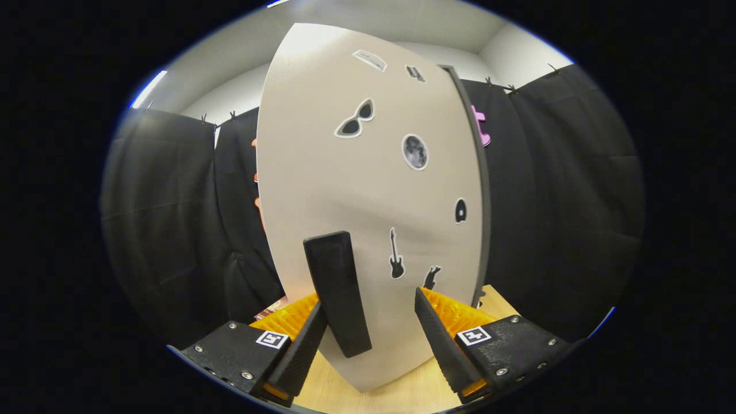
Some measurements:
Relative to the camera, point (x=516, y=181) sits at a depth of 73.5 cm.
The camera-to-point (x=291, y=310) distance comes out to 10.3 cm.
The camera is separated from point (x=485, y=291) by 70.5 cm.
